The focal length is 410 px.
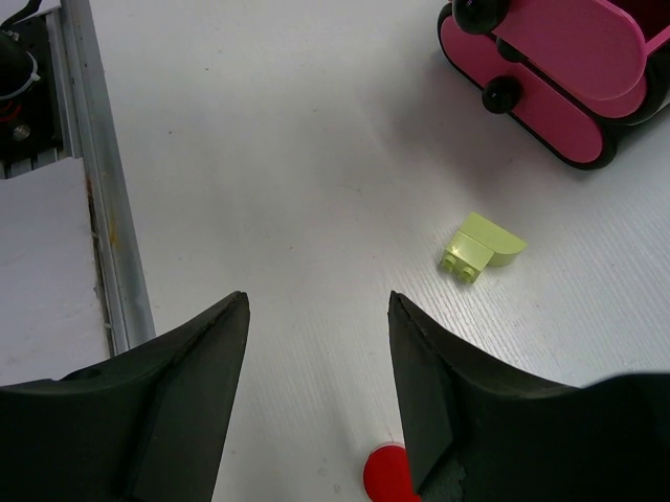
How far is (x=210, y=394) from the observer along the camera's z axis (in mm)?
106

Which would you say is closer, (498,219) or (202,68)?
(498,219)

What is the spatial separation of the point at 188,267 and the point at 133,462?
0.32 metres

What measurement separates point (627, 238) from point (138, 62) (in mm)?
519

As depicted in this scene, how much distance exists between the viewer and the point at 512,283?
32.2 centimetres

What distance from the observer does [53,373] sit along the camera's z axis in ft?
1.13

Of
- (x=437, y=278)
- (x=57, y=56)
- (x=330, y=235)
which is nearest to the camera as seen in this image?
(x=437, y=278)

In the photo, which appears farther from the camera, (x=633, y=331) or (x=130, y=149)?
(x=130, y=149)

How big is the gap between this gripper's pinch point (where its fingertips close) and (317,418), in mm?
191

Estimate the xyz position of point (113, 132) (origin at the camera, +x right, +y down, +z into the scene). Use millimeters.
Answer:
(-236, -133, 433)

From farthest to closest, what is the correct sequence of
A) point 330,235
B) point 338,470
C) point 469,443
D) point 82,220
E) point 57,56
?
1. point 57,56
2. point 82,220
3. point 330,235
4. point 338,470
5. point 469,443

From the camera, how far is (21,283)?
1.244ft

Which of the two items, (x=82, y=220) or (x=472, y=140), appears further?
(x=82, y=220)

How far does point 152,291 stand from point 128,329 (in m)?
0.04

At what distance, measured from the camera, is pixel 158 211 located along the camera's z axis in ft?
1.28

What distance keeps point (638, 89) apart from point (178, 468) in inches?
12.23

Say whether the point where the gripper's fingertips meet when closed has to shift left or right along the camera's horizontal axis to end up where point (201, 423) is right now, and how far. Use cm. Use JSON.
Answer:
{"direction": "left", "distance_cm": 2.6}

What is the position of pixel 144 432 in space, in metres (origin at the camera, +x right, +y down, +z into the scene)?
(-0.033, 0.030, 0.070)

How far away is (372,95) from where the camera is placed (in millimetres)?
401

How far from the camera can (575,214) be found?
1.096 feet

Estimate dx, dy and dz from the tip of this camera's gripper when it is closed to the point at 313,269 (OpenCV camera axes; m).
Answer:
(-0.012, -0.006, 0.200)

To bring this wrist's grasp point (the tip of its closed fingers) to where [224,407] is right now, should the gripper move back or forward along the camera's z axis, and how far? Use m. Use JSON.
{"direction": "back", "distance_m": 0.028}

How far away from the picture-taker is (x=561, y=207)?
0.34 metres

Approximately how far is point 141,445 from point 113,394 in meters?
0.01

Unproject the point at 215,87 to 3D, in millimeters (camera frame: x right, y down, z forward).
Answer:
(-127, -180, 432)

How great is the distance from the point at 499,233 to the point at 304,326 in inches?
6.61

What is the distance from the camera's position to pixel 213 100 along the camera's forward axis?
42.6 cm
